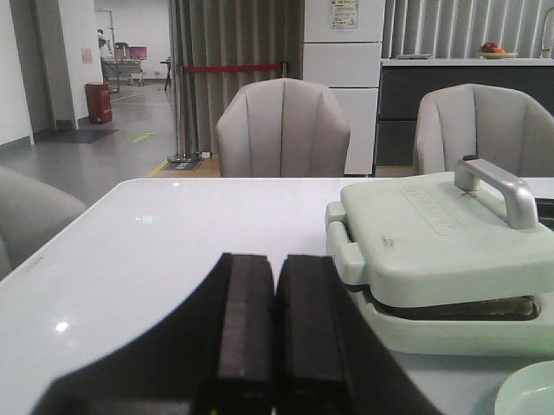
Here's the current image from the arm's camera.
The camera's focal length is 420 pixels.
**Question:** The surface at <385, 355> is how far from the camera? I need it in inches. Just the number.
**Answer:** 3.0

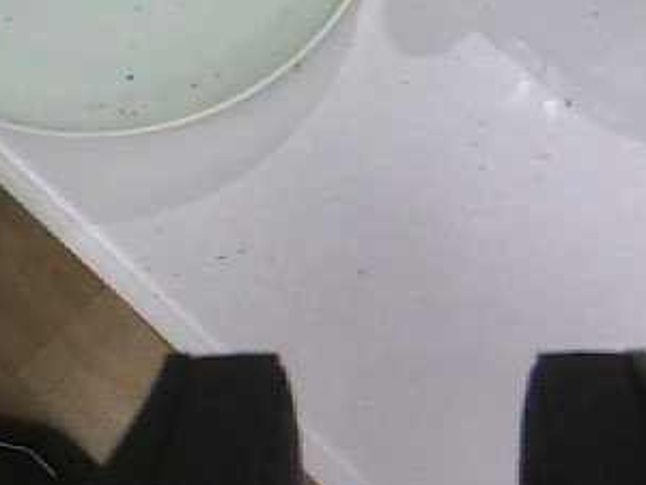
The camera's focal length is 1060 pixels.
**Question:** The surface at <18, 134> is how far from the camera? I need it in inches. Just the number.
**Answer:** 13.7

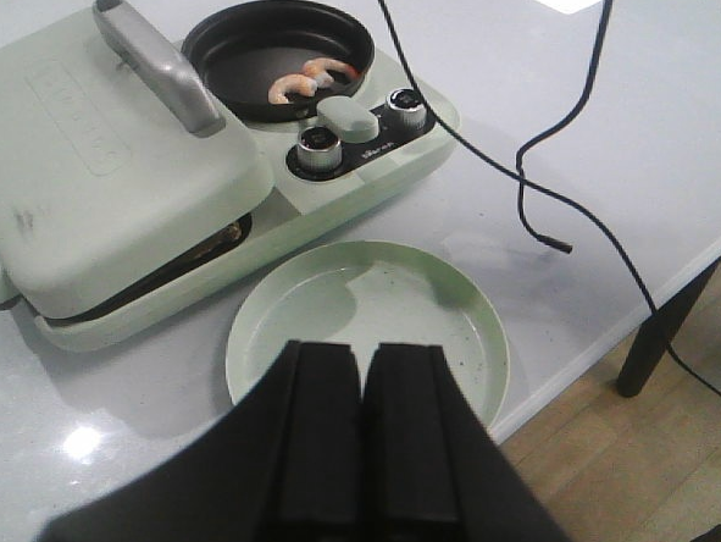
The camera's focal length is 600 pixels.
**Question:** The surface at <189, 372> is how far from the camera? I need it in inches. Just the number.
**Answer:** 16.1

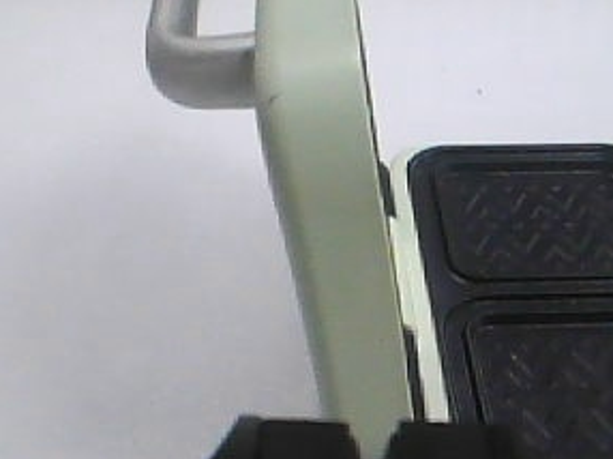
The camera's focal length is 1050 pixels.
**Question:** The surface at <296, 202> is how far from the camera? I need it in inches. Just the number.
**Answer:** 11.8

